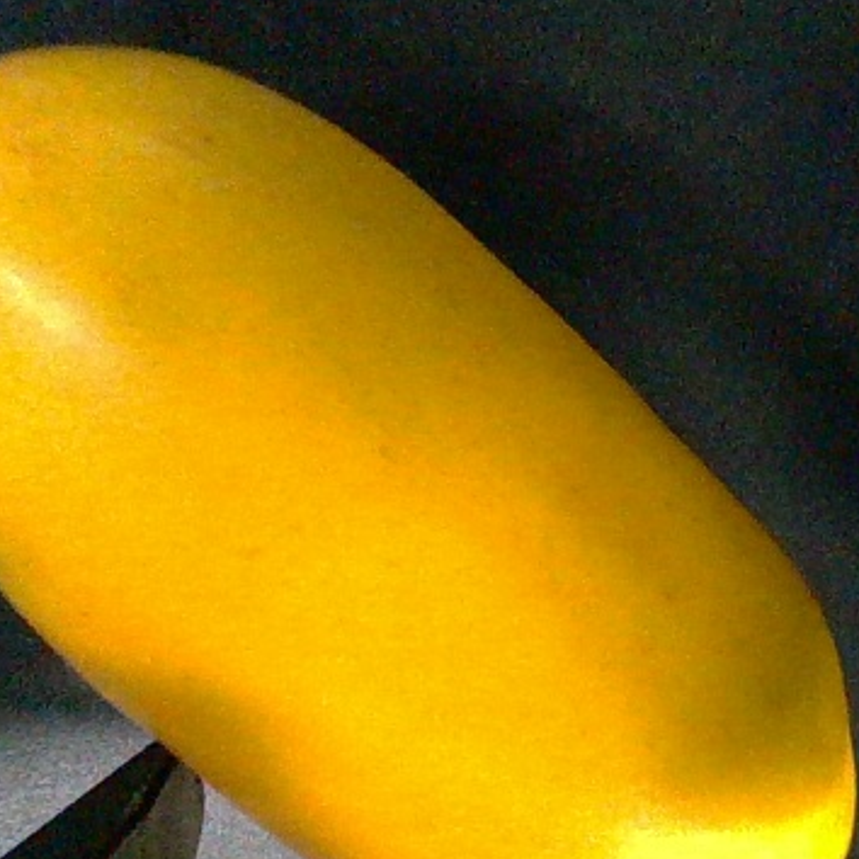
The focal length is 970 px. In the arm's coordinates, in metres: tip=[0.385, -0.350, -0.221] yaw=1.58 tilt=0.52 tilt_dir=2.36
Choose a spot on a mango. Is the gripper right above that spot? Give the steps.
Mango: pixel (348, 508)
Where the gripper would land: (569, 749)
Offset right in the picture ≈ -0.028 m
Offset up in the picture ≈ 0.028 m
Picture right, in the arm's axes = (cos(yaw), sin(yaw)) = (cos(1.58), sin(1.58)) = (-0.009, 1.000)
Picture up, in the arm's axes = (-sin(yaw), cos(yaw)) = (-1.000, -0.009)
Move = offset right * picture right + offset up * picture up = -0.028 * (-0.009, 1.000) + 0.028 * (-1.000, -0.009) = (-0.028, -0.028) m
Target = tip + move = (0.385, -0.350) + (-0.028, -0.028) = (0.357, -0.378) m
Length of the move = sqrt((-0.028)^2 + (-0.028)^2) = 0.040 m
Lined up (within 0.02 m)? 0.040 >= 0.02, so no
